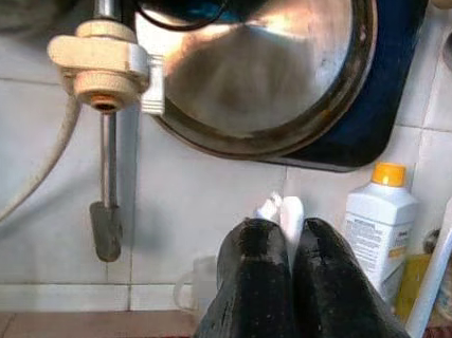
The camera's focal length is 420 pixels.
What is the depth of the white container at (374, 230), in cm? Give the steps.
Physical span ≈ 8.2 cm
Endpoints: (345, 224), (409, 238)
Apparent span = √((409 − 345)² + (238 − 224)²) = 66 px
Depth = focal length × physical span ÷ apparent span = 420 × 8.2 ÷ 66 = 52.2 cm
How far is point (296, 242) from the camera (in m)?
0.09
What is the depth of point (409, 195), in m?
0.53
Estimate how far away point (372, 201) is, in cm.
51.5
